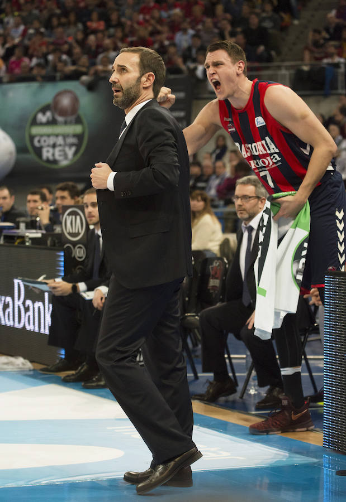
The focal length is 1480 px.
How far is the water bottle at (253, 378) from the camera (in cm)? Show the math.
Edge pixels: (249, 353), (250, 394)
True size ≈ 31.7 cm
Size in pixels = √((250 − 249)² + (394 − 353)²) = 41 px
Distance from the camera = focal length × true size ÷ size in pixels = 1480 × 31.7 ÷ 41 = 1144.3 cm
